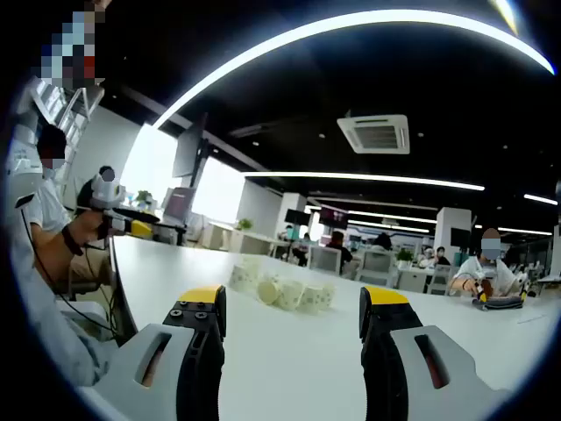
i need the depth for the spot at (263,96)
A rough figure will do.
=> 2.61 m.
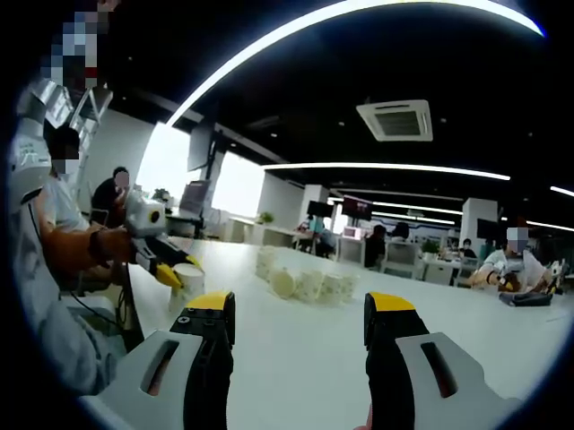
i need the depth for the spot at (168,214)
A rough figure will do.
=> 0.85 m.
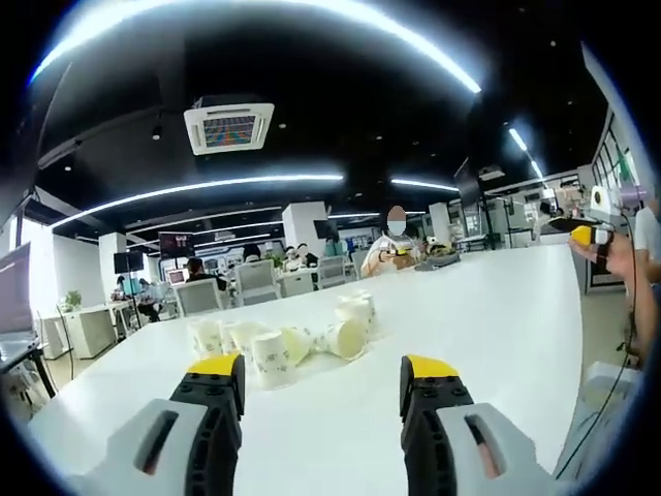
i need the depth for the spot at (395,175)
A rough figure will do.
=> 4.72 m.
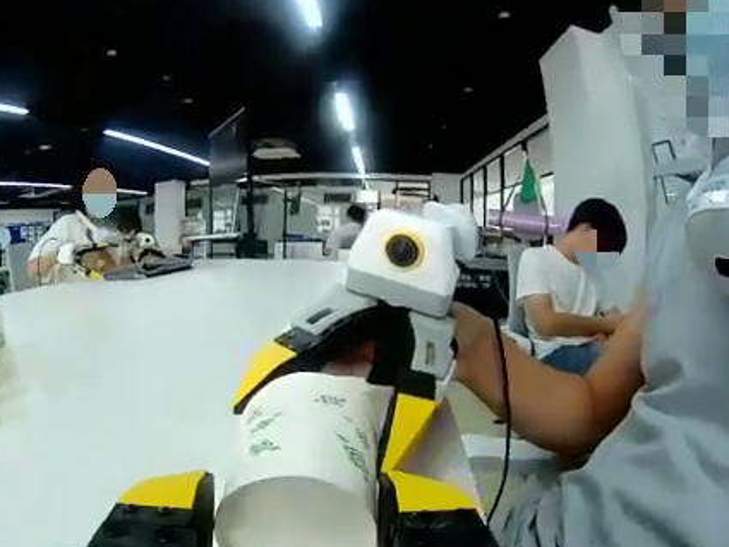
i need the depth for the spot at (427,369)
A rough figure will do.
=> 0.20 m.
